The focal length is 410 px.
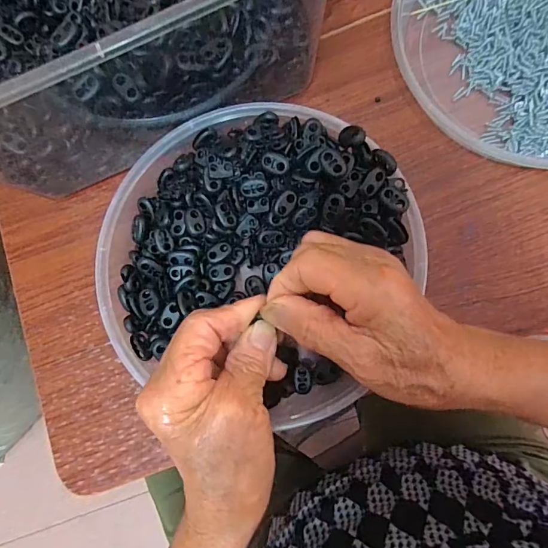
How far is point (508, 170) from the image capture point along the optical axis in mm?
323

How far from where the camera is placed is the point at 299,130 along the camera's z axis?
0.963 feet

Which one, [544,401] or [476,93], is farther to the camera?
[476,93]

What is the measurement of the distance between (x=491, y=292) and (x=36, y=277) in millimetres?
360

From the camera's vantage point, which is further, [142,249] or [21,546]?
[21,546]

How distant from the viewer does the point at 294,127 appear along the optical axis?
29.3 cm

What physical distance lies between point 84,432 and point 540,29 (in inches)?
18.30

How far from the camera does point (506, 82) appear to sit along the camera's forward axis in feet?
1.06

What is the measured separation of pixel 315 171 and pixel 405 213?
6.8 cm

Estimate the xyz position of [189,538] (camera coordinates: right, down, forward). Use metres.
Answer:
(-0.042, 0.133, 0.207)

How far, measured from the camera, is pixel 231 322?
218 mm

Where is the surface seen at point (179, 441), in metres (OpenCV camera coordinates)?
(-0.043, 0.076, 0.187)

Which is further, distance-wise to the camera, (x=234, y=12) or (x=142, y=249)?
(x=142, y=249)

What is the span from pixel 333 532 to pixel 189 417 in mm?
189

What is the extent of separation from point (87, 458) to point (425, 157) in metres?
0.35

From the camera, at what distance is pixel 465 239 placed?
0.31 meters

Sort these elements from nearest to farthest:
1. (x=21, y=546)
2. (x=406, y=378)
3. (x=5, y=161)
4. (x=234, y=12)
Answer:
(x=406, y=378) < (x=234, y=12) < (x=5, y=161) < (x=21, y=546)

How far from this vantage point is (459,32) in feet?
1.12

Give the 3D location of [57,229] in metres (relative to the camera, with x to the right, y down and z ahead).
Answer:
(-0.187, -0.039, 0.357)

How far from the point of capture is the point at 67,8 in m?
0.36

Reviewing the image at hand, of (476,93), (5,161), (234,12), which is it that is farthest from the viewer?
(476,93)

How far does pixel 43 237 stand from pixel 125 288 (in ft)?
0.38

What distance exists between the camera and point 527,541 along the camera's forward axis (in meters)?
0.25
